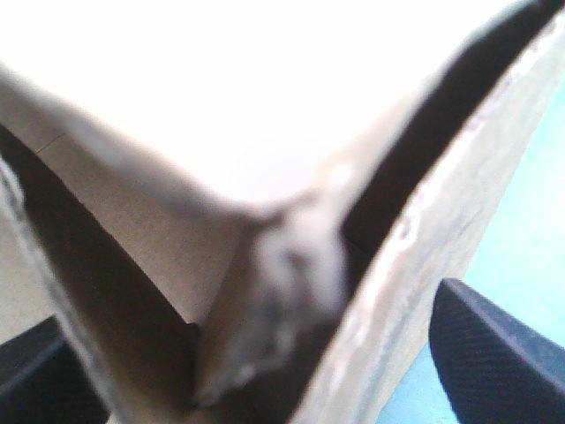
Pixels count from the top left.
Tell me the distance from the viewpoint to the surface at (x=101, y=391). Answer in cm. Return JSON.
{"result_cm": 10.1}
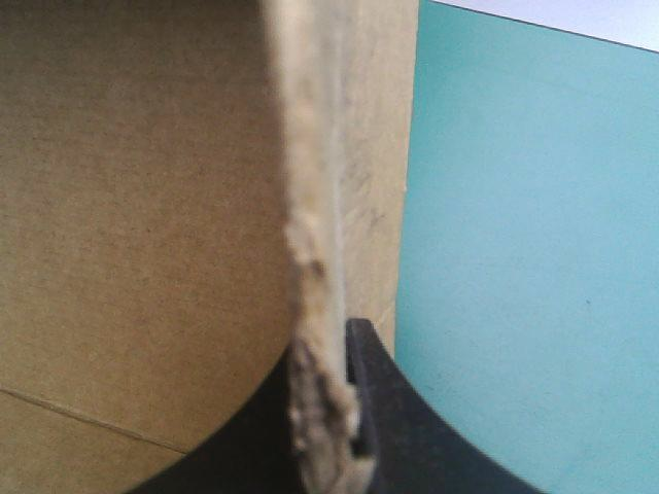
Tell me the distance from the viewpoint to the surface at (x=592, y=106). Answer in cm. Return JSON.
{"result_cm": 38.9}
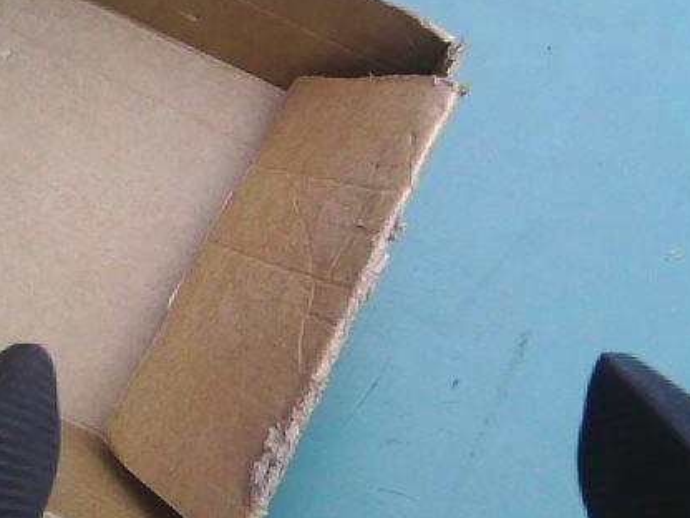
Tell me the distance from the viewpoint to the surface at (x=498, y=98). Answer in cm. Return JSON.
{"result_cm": 40.6}
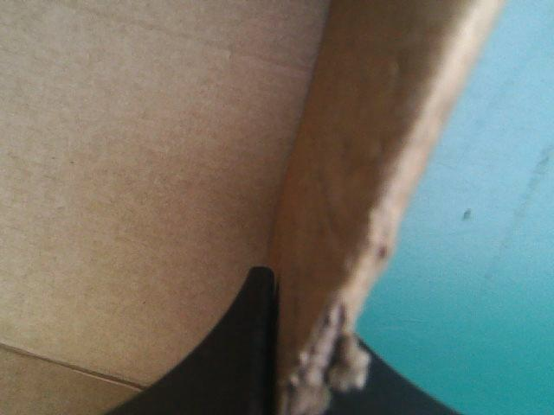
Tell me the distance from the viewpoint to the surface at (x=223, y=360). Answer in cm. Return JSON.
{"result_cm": 7.4}
